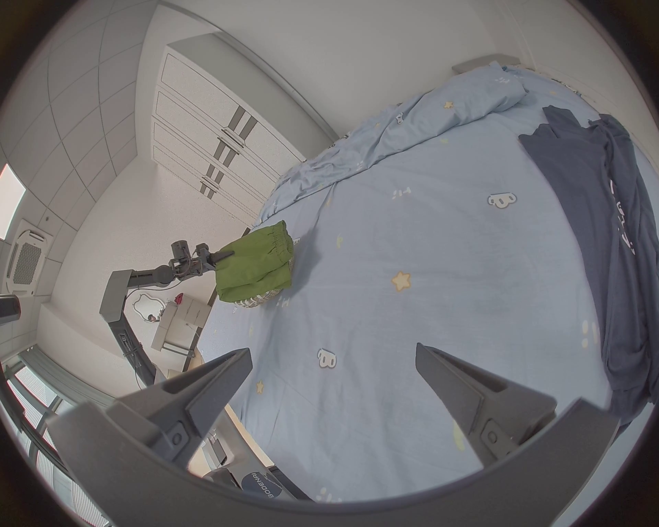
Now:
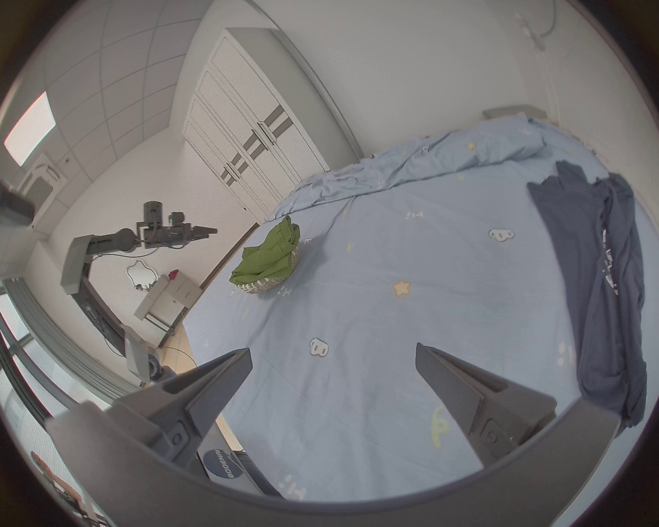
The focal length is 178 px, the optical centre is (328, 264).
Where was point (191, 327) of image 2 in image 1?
[205, 351]
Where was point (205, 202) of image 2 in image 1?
[192, 221]
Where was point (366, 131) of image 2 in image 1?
[335, 111]
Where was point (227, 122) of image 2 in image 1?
[192, 137]
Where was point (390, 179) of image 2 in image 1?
[369, 157]
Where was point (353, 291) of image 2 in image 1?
[351, 291]
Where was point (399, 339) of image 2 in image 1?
[407, 340]
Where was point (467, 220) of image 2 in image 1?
[460, 188]
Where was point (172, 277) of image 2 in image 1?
[178, 301]
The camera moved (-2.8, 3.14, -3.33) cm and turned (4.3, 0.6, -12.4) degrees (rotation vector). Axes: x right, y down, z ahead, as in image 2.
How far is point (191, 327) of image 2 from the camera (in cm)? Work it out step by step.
Match in image 1: (205, 351)
Lens distortion: too large to triangulate
Depth ≈ 78.0 cm
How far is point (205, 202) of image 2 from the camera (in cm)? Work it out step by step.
Match in image 1: (192, 221)
Lens distortion: too large to triangulate
Depth ≈ 258.3 cm
